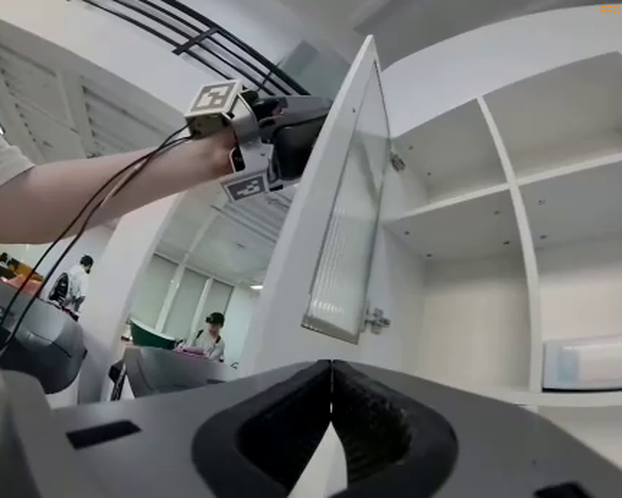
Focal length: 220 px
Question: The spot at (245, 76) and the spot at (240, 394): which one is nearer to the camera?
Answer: spot at (240, 394)

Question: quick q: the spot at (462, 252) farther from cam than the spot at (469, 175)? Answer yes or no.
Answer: no

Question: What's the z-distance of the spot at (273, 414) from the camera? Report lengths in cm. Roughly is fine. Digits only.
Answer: 7

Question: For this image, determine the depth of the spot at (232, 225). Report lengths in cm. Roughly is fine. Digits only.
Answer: 283

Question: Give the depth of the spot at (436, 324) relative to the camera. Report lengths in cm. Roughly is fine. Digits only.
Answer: 48

